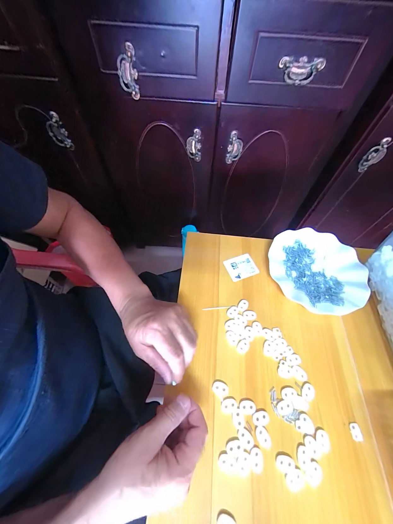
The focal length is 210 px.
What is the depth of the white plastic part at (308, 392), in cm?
30.9
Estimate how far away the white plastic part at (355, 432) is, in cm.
29.0
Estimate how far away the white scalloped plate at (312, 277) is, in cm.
41.0
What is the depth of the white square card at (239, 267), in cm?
42.1
